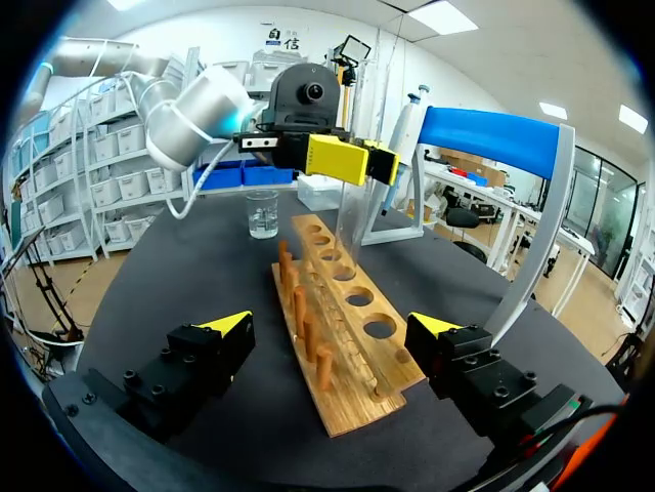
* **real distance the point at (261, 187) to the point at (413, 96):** 1.584 m
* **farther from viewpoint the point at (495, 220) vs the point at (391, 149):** the point at (495, 220)
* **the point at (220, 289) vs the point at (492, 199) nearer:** the point at (220, 289)
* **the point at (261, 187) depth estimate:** 1.666 m
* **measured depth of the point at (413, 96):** 0.261 m
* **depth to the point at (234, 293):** 0.261 m
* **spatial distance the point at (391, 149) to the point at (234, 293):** 0.341 m
